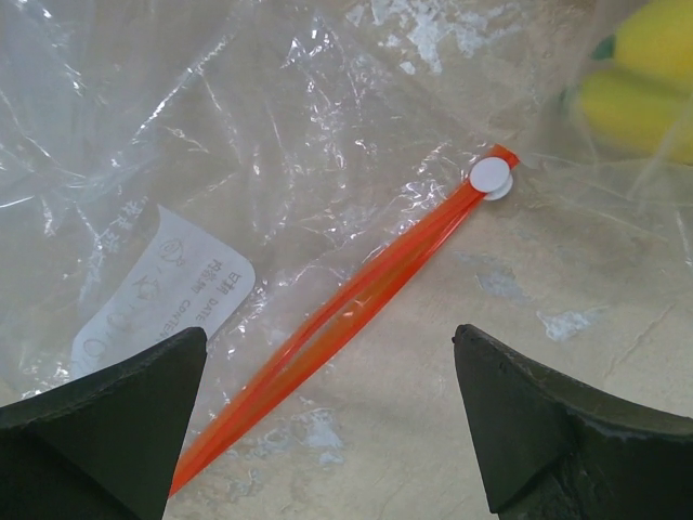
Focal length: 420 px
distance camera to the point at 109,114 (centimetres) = 21.6
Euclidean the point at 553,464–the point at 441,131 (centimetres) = 14.6
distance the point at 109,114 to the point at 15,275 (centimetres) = 11.4
